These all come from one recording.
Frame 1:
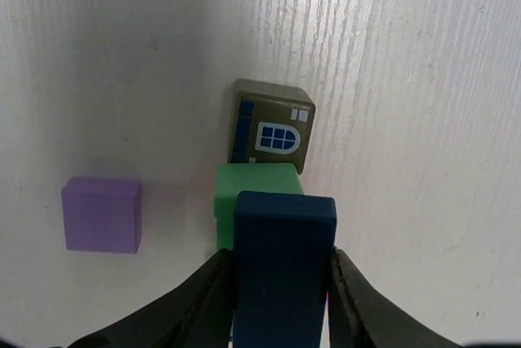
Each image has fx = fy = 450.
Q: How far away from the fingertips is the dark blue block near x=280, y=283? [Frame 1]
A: about 11 millimeters
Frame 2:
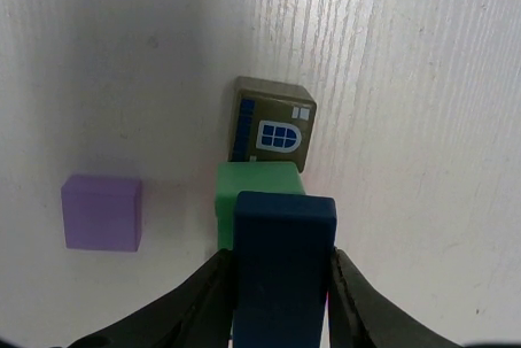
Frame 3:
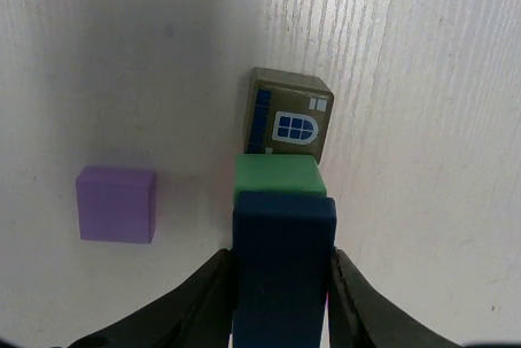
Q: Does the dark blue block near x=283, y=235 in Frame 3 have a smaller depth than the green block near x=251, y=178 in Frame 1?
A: yes
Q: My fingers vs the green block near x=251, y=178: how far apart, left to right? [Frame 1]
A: left: 12 millimeters
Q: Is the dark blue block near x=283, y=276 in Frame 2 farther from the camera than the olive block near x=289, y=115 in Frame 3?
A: no
